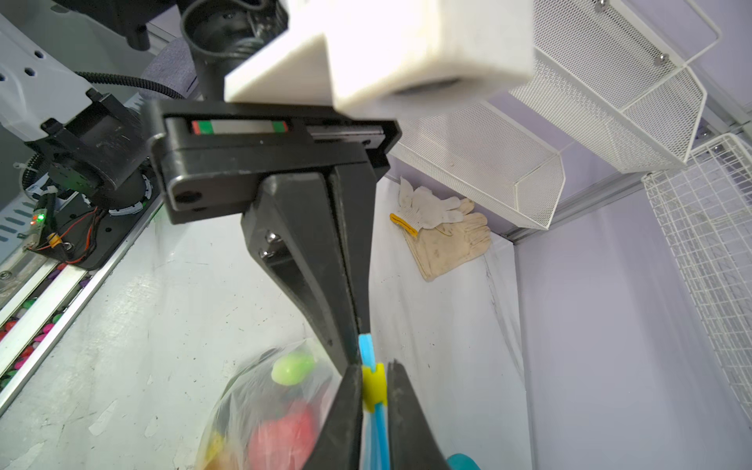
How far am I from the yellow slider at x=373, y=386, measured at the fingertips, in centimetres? Estimated at 0.7 centimetres.
